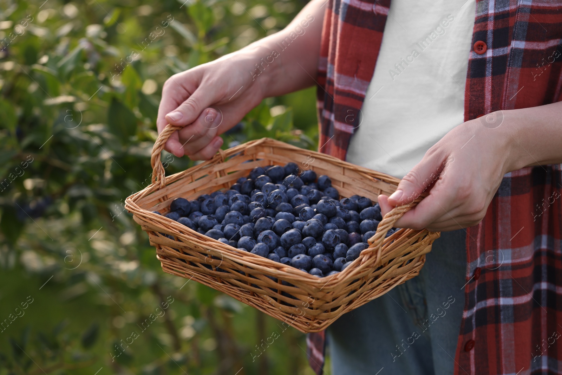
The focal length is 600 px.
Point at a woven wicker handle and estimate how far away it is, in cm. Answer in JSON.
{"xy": [158, 153], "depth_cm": 63.9}
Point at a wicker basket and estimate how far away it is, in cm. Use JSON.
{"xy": [267, 273], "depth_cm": 52.8}
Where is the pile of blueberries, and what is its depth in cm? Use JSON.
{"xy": [285, 218], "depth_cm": 63.8}
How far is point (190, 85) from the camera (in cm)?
68.2
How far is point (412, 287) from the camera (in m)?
0.681
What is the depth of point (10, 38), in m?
0.914
